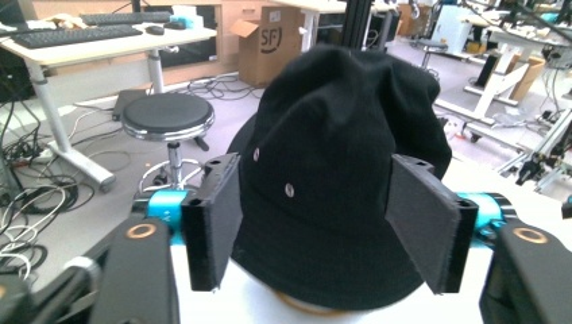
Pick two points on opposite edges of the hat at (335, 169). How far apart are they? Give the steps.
True span ≈ 21.0 cm
Edge pixels: (306, 301), (363, 51)
Span in pixels = √((363 − 306)² + (301 − 51)²) = 256 px
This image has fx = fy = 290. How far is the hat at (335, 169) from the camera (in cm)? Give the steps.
Depth = focal length × true span ÷ span in pixels = 290 × 21.0 ÷ 256 = 23.8 cm
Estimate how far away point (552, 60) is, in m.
1.144
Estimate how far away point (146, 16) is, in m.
1.474
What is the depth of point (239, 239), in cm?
25.8
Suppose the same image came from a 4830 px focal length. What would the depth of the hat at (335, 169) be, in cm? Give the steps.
Depth = focal length × true span ÷ span in pixels = 4830 × 21.0 ÷ 256 = 396.2 cm
